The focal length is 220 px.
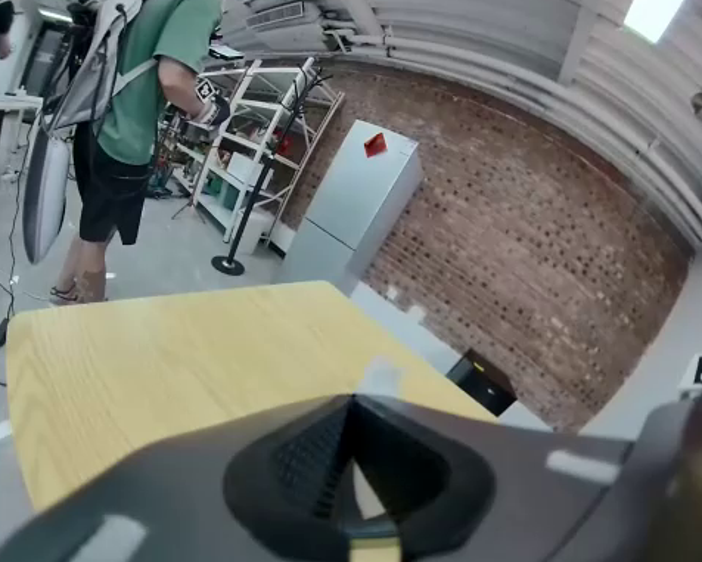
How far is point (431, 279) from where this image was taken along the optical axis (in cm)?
186.6

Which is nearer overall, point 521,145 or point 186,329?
point 186,329

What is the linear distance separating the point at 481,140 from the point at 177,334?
2286mm

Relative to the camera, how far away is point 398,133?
6.193 feet

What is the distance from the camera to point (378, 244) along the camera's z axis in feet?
6.23

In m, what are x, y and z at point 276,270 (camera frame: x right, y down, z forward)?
(-0.749, -0.106, 2.169)

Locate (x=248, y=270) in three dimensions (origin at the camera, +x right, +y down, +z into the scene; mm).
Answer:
(-922, -96, 1892)

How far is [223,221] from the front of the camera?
2.07 m

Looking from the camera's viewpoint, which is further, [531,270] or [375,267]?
[375,267]

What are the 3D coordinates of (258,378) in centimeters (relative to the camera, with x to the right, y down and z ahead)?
(-10.7, 11.3, 23.4)

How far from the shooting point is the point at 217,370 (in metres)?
0.21

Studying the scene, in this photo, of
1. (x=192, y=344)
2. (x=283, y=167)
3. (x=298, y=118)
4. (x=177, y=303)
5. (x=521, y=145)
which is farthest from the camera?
(x=283, y=167)

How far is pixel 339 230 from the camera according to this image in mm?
1542

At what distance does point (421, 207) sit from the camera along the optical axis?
186.1 centimetres

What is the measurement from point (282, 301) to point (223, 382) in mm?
209

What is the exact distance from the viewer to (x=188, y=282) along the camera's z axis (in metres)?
1.33

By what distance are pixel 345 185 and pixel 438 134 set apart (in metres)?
1.07

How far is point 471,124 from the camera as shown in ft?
5.25

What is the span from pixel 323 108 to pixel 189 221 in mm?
1957

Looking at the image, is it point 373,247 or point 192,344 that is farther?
point 373,247

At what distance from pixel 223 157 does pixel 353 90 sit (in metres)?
1.65

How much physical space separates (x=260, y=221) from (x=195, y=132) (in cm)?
292.9

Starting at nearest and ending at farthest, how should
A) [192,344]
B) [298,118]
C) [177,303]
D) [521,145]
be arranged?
[192,344], [177,303], [521,145], [298,118]
